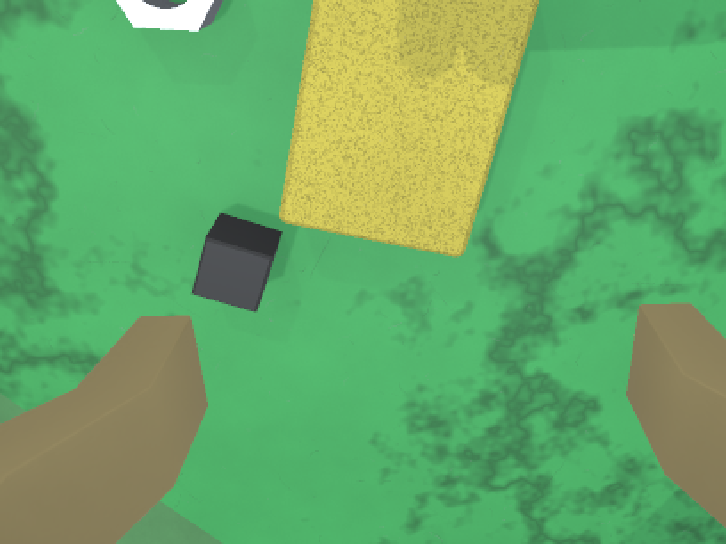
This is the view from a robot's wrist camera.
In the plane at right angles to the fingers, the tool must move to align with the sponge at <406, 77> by 0.1 centimetres left and 1.6 centimetres up.
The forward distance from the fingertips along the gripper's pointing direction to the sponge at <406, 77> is 14.5 centimetres.
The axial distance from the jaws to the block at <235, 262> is 15.3 centimetres.
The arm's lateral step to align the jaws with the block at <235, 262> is 7.0 centimetres left.
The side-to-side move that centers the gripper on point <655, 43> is 9.7 centimetres right.
